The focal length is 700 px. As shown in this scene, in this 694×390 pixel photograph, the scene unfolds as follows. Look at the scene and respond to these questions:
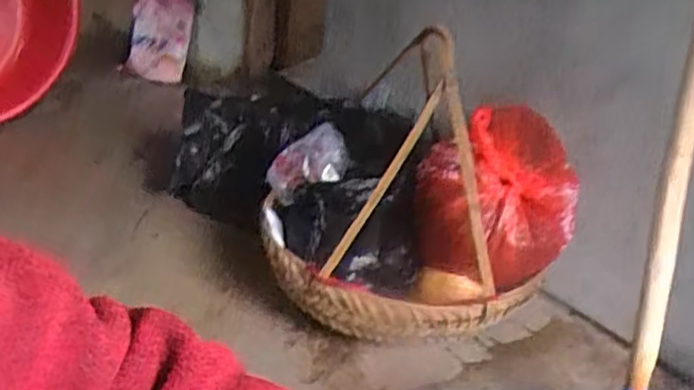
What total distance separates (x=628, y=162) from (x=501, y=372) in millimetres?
366

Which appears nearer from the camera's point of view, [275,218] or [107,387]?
[107,387]

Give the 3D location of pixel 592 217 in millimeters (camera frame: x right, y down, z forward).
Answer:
(376, 35, 1066)

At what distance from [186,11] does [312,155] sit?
53.22 inches

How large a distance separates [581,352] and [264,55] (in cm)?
155.1

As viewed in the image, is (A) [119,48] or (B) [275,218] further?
(A) [119,48]

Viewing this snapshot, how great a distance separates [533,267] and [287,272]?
1.179 feet

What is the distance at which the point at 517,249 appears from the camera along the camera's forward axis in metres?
0.976

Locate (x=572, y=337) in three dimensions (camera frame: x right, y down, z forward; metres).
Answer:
(0.369, 0.233, 1.141)

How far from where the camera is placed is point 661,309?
31.39 inches

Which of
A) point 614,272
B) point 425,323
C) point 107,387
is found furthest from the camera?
point 614,272

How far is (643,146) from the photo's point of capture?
3.271 ft

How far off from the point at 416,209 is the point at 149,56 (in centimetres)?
147.7

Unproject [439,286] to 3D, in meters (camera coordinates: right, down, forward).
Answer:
(0.137, 0.137, 1.036)

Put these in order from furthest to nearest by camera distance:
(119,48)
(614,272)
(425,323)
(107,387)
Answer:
(119,48) > (614,272) > (425,323) > (107,387)

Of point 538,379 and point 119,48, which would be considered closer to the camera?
point 538,379

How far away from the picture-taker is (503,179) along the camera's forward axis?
0.998 m

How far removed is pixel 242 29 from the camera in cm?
232.5

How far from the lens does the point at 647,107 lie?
3.130 ft

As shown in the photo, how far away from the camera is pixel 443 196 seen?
3.370 feet

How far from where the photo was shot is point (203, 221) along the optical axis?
1.461 metres

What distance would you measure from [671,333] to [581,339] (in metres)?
0.148

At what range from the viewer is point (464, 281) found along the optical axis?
3.436 ft
